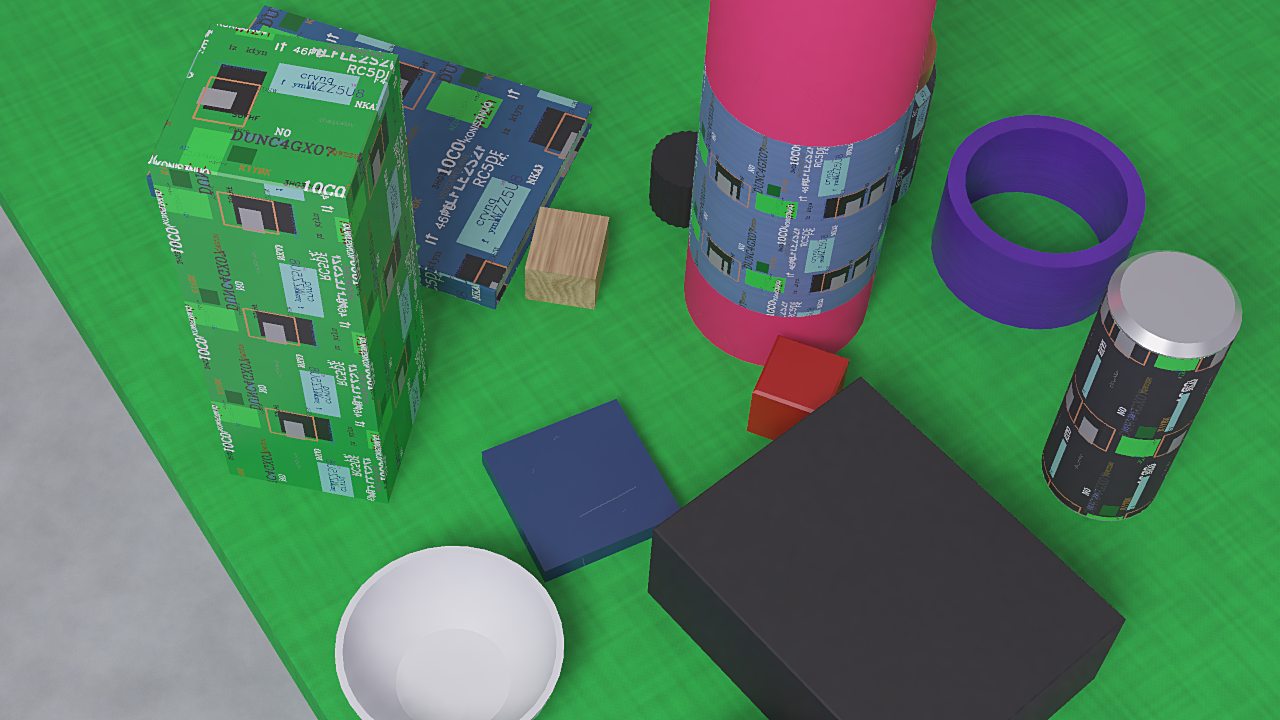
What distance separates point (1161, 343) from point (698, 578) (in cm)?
20.3

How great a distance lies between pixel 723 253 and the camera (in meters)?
0.843

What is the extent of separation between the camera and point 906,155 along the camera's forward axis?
0.915 meters

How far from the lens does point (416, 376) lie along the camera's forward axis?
0.855 meters

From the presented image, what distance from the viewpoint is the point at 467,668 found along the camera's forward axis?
797 millimetres

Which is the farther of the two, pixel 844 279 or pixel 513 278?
pixel 513 278

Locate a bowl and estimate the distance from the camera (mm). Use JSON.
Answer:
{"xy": [450, 639], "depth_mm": 804}

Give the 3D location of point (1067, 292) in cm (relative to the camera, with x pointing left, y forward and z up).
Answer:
(-19.7, 88.9, 3.1)

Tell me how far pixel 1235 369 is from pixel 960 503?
0.634ft

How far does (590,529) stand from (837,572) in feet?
0.384

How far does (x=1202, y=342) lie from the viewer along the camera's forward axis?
0.745m

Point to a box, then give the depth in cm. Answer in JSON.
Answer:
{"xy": [875, 581], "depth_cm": 76.8}

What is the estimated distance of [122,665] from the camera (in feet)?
5.187

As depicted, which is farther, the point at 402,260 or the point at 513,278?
the point at 513,278

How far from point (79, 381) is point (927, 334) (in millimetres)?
1049

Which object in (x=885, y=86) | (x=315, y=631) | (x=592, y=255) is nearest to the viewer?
(x=885, y=86)

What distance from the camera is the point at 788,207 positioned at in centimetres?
79.8

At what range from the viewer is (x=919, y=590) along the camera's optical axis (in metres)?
0.767

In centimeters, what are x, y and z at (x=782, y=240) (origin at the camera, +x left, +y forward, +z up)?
(-6.0, 81.7, 5.1)
